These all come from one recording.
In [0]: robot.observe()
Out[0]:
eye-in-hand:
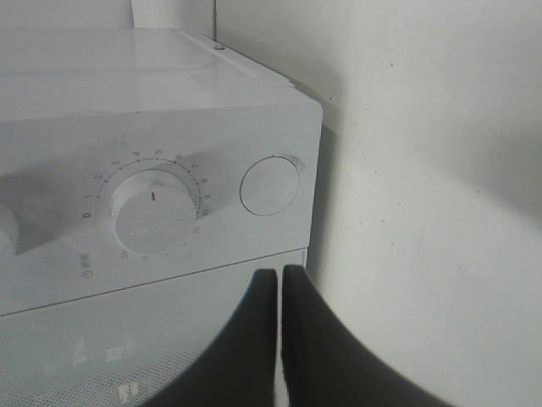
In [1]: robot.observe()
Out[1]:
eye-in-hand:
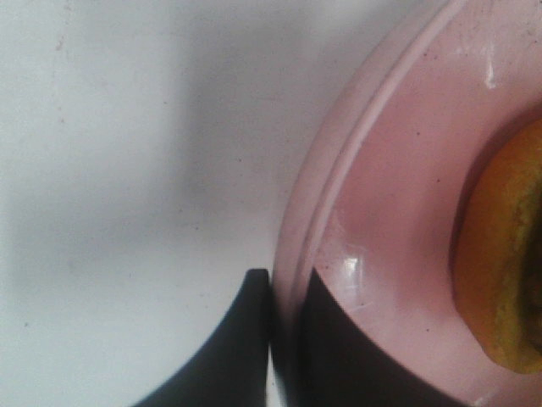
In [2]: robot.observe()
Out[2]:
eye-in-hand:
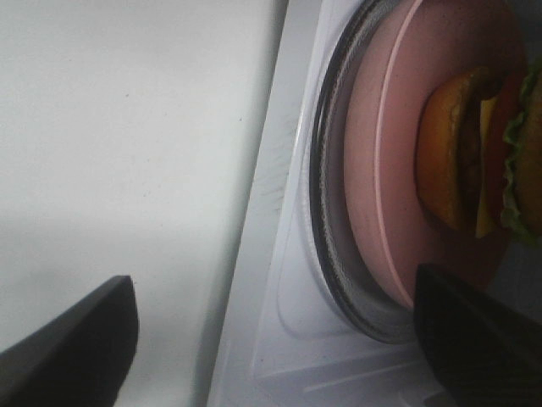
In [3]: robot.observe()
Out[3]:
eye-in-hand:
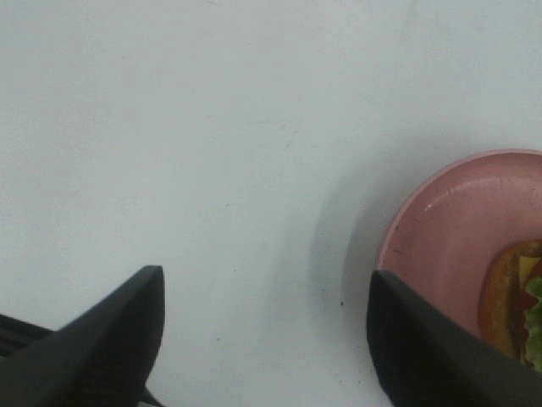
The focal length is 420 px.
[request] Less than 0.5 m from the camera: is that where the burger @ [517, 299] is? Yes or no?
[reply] yes
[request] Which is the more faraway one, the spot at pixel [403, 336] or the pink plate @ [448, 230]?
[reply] pink plate @ [448, 230]
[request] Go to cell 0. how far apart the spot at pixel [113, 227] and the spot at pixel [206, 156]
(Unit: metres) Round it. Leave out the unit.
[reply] 0.06
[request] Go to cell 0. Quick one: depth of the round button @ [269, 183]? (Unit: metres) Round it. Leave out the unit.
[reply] 0.23
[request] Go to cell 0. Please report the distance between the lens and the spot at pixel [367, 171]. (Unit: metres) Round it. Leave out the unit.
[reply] 0.23
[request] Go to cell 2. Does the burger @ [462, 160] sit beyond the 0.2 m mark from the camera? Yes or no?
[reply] yes
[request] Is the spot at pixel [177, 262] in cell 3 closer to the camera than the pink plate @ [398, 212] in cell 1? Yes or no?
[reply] no
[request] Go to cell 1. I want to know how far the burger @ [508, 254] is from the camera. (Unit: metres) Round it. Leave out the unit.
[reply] 0.13
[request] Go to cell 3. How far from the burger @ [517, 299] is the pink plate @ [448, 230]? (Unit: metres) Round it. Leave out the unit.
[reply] 0.06
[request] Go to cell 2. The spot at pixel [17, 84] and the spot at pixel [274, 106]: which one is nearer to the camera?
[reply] spot at pixel [17, 84]
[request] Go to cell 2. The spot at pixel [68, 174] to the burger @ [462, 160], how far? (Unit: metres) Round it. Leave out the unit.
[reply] 0.21
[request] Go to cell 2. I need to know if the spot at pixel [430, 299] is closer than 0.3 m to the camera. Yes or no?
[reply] yes
